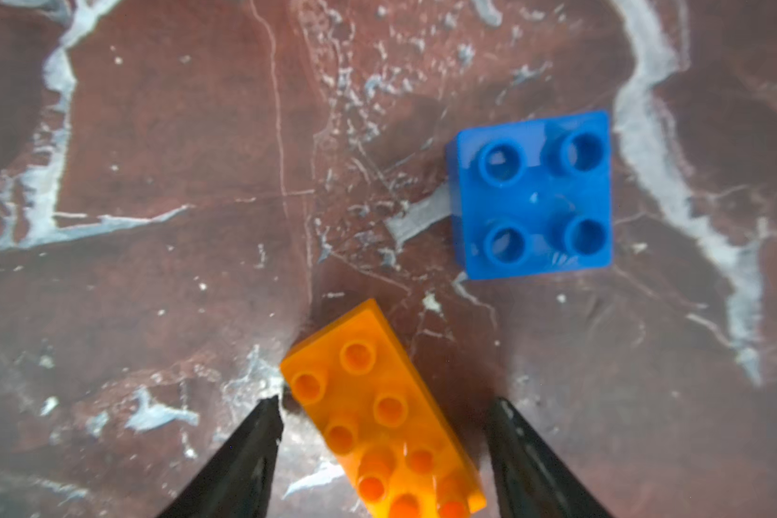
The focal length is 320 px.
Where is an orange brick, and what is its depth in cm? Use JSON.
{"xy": [349, 372], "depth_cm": 8.8}
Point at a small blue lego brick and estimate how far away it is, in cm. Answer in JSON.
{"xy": [528, 171], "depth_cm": 7.7}
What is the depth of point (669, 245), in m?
0.10
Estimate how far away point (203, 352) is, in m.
0.11
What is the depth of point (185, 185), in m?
0.10
